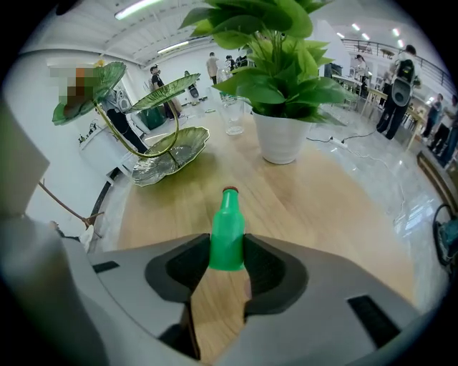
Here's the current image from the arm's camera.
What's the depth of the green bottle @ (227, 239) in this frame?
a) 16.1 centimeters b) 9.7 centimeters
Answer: b
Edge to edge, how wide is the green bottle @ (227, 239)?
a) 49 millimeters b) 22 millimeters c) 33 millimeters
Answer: c
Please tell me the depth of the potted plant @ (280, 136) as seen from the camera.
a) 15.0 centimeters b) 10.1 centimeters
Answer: a
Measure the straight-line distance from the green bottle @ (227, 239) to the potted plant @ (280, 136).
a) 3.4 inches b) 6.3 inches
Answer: b
